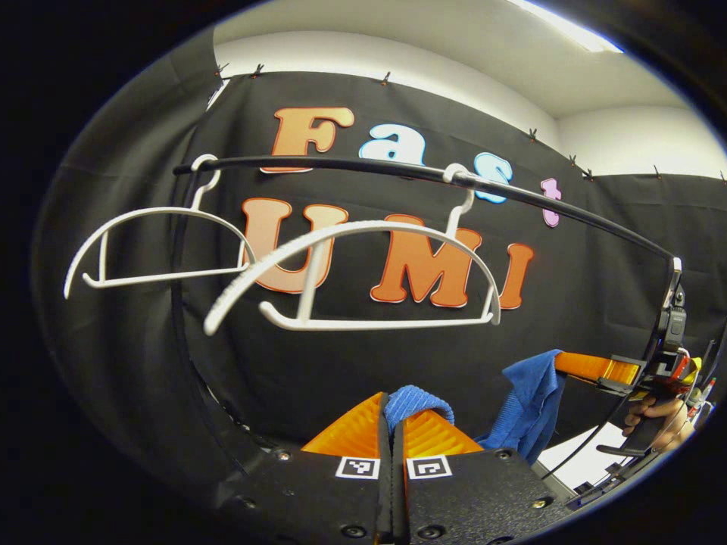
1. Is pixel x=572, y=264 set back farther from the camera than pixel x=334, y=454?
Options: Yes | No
Yes
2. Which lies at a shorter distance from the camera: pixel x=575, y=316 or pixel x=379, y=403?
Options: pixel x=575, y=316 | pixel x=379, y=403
pixel x=379, y=403
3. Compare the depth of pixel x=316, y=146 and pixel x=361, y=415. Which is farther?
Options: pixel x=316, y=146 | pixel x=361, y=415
pixel x=316, y=146
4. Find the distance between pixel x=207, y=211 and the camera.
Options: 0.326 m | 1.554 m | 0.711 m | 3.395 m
0.711 m
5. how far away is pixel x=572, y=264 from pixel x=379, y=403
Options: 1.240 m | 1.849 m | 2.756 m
1.240 m
